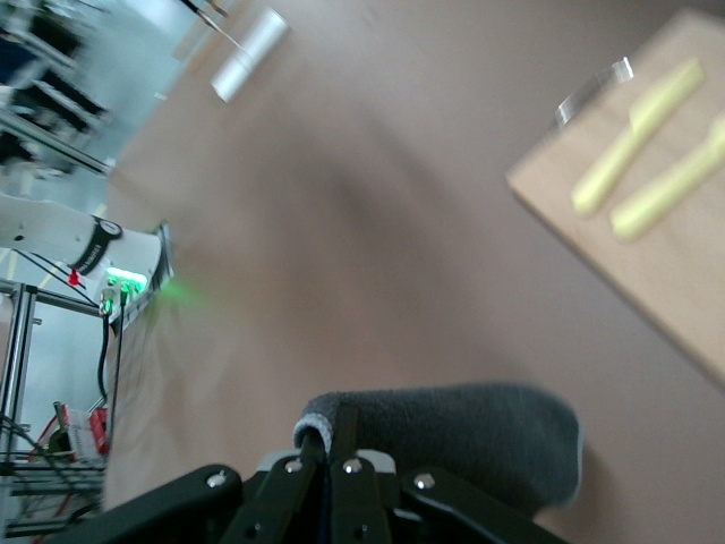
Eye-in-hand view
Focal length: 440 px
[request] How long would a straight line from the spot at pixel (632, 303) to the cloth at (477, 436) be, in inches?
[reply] 11.0 in
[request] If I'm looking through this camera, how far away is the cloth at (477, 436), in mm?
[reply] 195 mm
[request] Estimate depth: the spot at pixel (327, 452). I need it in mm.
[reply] 131 mm
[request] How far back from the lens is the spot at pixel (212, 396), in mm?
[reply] 704 mm
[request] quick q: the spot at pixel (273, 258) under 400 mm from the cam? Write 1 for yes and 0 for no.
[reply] 0
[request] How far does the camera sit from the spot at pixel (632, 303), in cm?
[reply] 39.3 cm
